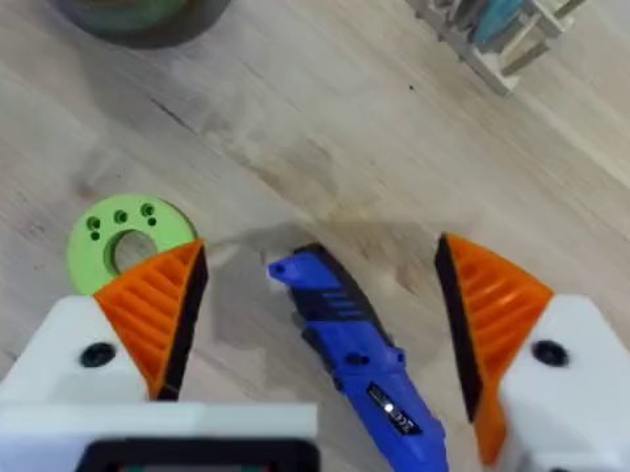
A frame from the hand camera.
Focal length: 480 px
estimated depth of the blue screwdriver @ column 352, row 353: 34.5 centimetres
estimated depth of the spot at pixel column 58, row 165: 35.5 centimetres
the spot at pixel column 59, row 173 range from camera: 35.5 centimetres
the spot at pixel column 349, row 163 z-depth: 38.4 centimetres
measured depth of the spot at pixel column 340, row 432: 38.0 centimetres
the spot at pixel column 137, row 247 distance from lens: 35.9 centimetres
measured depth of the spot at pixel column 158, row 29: 35.3 centimetres
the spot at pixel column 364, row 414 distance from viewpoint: 34.8 centimetres
